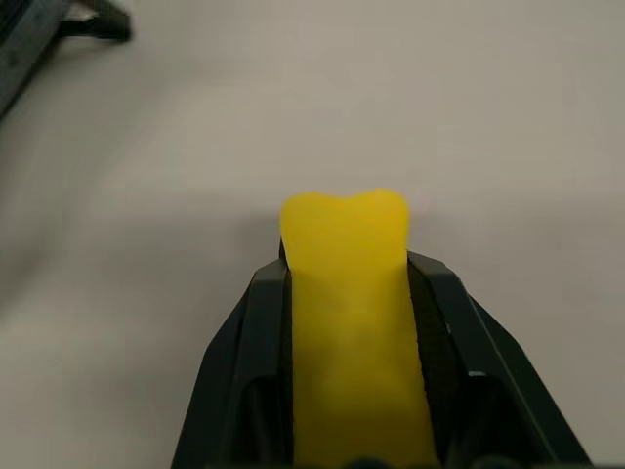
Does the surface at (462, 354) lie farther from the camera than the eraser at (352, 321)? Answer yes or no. No.
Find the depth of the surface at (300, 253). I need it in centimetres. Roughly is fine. 9 centimetres.
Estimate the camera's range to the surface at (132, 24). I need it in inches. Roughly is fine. 7 inches.
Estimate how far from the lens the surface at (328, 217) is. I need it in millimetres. 95 millimetres.
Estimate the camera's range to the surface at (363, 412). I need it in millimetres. 75 millimetres.
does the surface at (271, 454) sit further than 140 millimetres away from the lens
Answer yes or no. No.
